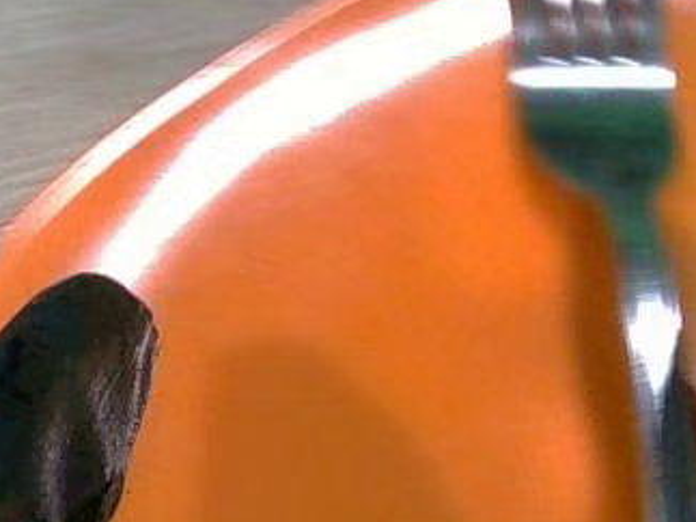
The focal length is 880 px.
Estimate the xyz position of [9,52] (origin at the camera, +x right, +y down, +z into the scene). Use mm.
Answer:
(-62, -38, 159)

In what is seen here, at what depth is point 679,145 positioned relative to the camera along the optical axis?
128 millimetres

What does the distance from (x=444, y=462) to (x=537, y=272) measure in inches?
1.19

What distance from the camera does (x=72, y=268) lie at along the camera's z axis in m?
0.127

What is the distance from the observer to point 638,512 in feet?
0.354

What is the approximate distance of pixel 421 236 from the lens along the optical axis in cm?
12.8

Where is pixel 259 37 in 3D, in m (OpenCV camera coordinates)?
(-0.014, -0.036, 0.139)

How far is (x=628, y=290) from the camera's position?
0.118 metres

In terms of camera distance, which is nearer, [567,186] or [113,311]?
[113,311]

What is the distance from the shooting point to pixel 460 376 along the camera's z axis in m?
0.119

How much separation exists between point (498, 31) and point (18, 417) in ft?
0.323

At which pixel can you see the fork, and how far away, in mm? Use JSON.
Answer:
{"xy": [636, 275], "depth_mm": 118}

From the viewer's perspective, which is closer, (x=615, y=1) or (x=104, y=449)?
(x=104, y=449)

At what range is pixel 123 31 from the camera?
0.518 ft

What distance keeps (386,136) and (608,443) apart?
5.6cm

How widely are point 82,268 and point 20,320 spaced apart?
1.71 inches

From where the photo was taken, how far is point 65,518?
2.99 inches
